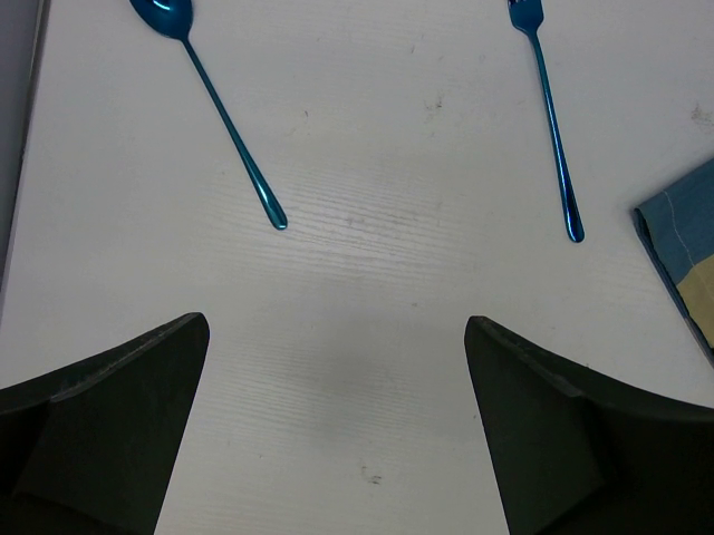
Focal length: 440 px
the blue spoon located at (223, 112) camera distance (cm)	31.0
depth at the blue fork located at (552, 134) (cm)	31.2
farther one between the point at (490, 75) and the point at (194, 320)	point at (490, 75)
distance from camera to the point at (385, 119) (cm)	31.3
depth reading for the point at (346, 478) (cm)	31.4
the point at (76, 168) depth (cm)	31.2
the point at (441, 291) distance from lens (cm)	31.4
